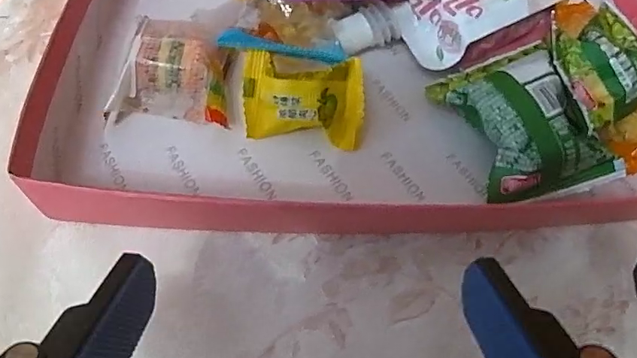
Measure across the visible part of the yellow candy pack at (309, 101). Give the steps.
Real span ≈ 4.3 cm
Edge pixels: (243, 96), (363, 105)
Span in pixels = √((363 − 243)² + (105 − 96)²) = 120 px
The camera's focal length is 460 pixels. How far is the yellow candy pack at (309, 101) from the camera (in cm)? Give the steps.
Distance = focal length × real span ÷ span in pixels = 460 × 4.3 ÷ 120 = 16.5 cm
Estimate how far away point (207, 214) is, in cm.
13.4
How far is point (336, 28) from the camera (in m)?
0.18
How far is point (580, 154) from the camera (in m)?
0.14
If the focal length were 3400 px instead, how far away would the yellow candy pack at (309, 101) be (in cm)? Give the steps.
Distance = focal length × real span ÷ span in pixels = 3400 × 4.3 ÷ 120 = 121.8 cm
